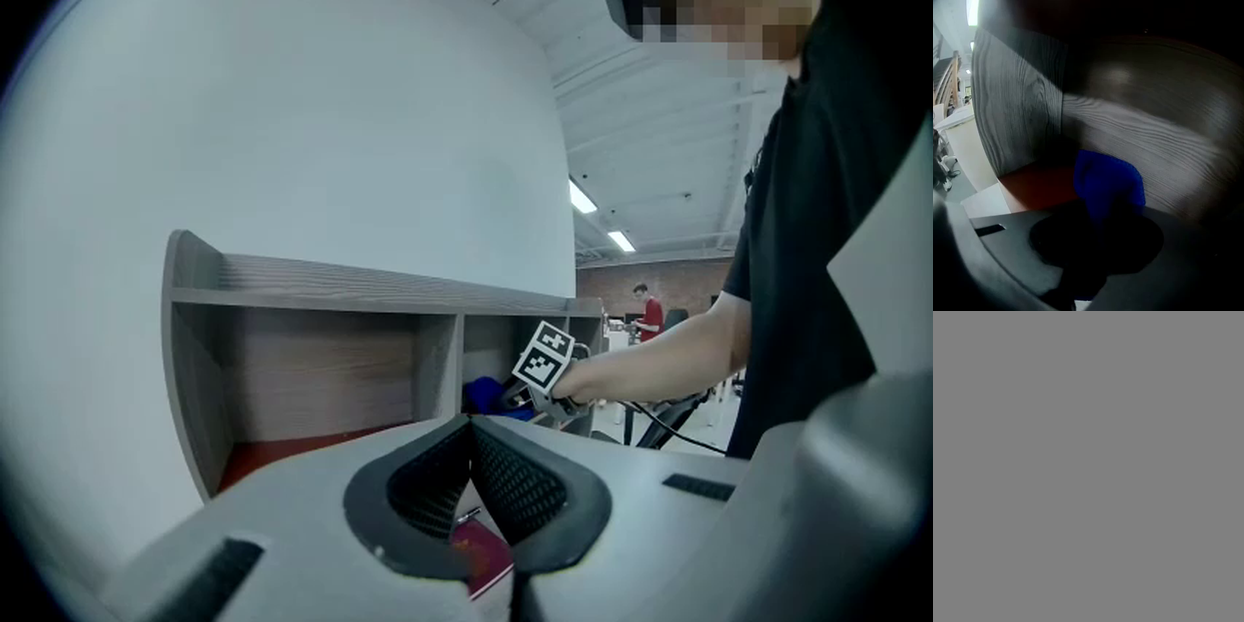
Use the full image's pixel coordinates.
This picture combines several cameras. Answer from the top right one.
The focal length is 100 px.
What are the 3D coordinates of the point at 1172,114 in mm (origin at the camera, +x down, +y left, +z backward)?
(-40, -80, -72)

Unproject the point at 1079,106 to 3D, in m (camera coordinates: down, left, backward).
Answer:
(-0.076, 0.016, -0.146)

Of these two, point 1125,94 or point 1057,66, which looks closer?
point 1125,94

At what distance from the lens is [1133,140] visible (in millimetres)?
110

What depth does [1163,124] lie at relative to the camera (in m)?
0.08

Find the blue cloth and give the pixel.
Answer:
[1110,182]

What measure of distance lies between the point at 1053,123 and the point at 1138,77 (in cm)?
15.1

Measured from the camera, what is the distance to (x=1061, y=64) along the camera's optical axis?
4.82 inches

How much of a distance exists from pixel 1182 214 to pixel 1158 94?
6.28 inches

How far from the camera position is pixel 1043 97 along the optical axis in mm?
136

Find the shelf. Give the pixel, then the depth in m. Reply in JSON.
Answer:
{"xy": [1153, 129], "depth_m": 0.090}

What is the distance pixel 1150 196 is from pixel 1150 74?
5.95 inches

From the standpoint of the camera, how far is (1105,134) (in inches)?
5.20

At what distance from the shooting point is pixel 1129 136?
111 mm

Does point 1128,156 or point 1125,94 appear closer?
point 1125,94

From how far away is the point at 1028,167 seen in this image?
0.17 meters

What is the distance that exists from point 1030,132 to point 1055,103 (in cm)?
6.2

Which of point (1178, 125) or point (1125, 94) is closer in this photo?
point (1178, 125)

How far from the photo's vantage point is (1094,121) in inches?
5.39
